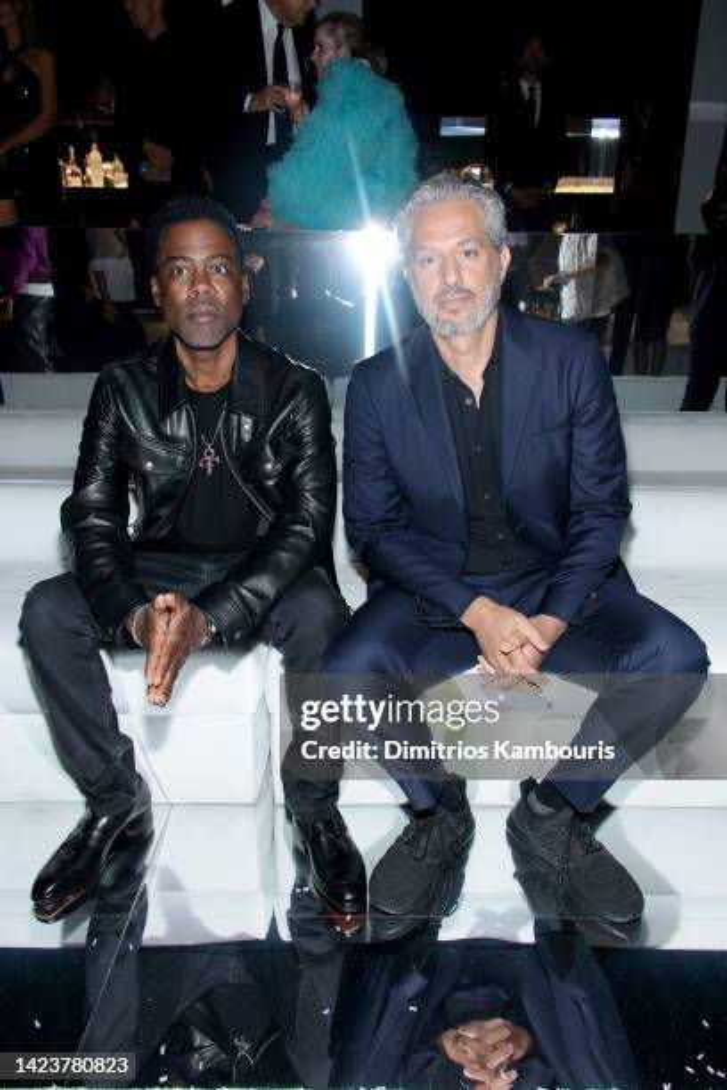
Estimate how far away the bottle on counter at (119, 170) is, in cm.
708.2
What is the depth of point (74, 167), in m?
7.277
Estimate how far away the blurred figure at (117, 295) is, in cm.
284.8
